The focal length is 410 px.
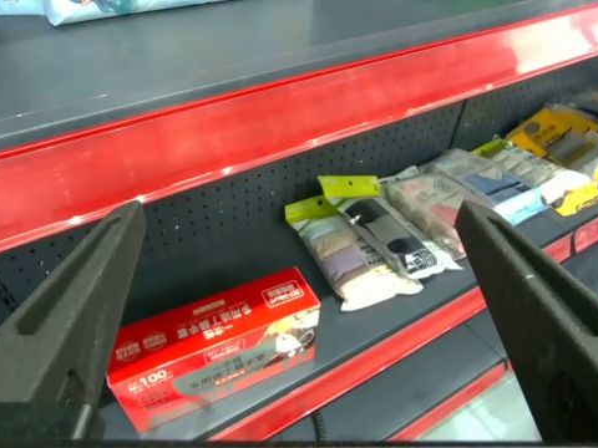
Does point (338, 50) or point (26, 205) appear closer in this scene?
point (26, 205)

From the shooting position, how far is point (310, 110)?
230 mm

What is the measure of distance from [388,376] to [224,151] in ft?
2.933

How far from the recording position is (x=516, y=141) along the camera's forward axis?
0.934 metres

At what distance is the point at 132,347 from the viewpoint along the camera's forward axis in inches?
17.20

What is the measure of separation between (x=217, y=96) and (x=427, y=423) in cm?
96.6

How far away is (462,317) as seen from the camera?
0.675 m

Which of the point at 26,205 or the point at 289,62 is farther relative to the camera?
the point at 289,62

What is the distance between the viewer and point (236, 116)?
20.9 cm

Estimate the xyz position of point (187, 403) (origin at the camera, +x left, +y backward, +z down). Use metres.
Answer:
(0.136, -0.486, 0.220)

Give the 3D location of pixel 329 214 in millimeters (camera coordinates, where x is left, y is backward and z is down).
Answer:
(-55, -741, -17)

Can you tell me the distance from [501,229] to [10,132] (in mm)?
188

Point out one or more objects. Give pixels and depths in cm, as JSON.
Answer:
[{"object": "red box", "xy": [217, 342], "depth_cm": 44.0}]

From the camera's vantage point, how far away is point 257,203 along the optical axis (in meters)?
0.735

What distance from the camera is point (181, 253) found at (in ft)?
2.323

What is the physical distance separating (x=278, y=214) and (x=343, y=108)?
1.761 ft

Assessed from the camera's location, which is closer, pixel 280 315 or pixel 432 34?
pixel 432 34

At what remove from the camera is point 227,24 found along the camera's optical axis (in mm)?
276
